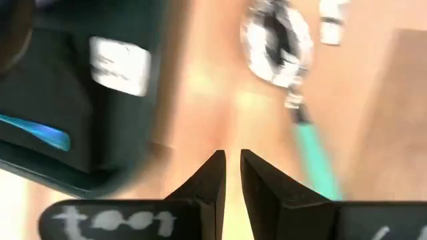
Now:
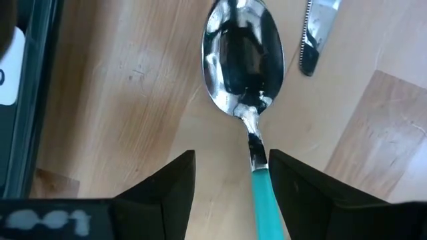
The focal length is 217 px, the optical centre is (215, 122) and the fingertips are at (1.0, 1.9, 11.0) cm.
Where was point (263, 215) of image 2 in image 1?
[305, 155]
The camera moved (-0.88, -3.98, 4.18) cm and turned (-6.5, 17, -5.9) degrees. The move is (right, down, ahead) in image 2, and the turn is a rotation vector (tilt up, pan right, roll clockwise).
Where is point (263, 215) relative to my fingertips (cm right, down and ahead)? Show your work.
In image 1: (305, 155)
Lens distortion: small
Corrected for the turn = (305, 155) rotated by (6.5, -17, 5.9) degrees = (233, 134)
Parallax in y = 134 - 215 = -81 px
Pixels from centre = 134 - 122 = 12 px
Depth = (focal length * move down - pixels from centre * move ahead) / parallax = (217 * (-3.98) - 12 * 4.18) / (-81) = (-863.66 - 50.16) / (-81) = -913.82 / (-81) = 11.3 cm
Right of the camera = (x - centre x) * depth / focal length = (263 - 215) * 11.3 / 217 = 2.5 cm
Down from the camera = (y - centre y) * depth / focal length = (215 - 122) * 11.3 / 217 = 4.8 cm
Offset = (right, down, depth) - fingertips = (2.5, 4.8, 11.3) - (1.0, 1.9, 11.0) = (1.5, 2.9, 0.3) cm
If I closed now, would that point be between the fingertips? no
